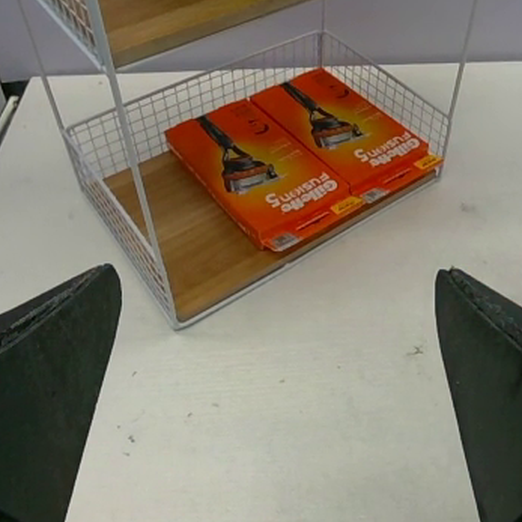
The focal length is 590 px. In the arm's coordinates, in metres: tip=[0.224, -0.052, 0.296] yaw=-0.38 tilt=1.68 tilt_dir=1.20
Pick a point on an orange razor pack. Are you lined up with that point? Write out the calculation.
Orange razor pack: pixel (283, 196)
Where the gripper would land if lowered vertically: below the image
Error right in the image ≈ -0.014 m
Error up in the image ≈ 0.291 m
Image right, in the arm's axes = (cos(yaw), sin(yaw)) = (cos(-0.38), sin(-0.38)) = (0.929, -0.371)
Image up, in the arm's axes = (-sin(yaw), cos(yaw)) = (0.371, 0.929)
Move = error right · image right + error up · image up = -0.014 · (0.929, -0.371) + 0.291 · (0.371, 0.929) = (0.095, 0.276) m
Goal = tip + move = (0.224, -0.052) + (0.095, 0.276) = (0.319, 0.224) m
Distance to move = √(0.095² + 0.276²) = 0.292 m
Lined up (within 0.02 m)? 0.292 ≥ 0.02, so no
